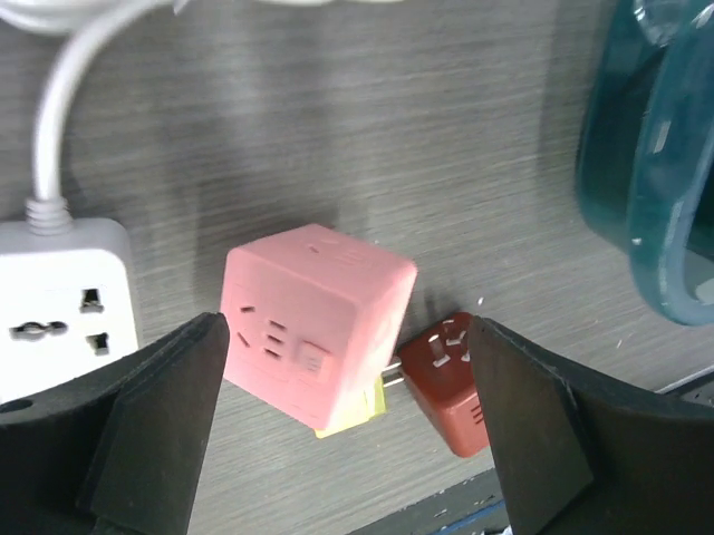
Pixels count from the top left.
Give the small white power strip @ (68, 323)'s coordinates in the camera frame, in millimeters, with axes x right, y down, z forward.
=> (-108, 20, 162)
With axes x right, y down, z forward, give the vector in millimeters that goes from the camera to the pink adapter.
=> (-15, 10, 156)
the fingertips are the origin. camera axes are x right, y down, z forward. where is the yellow plug, in millimeters?
=> (11, 58, 99)
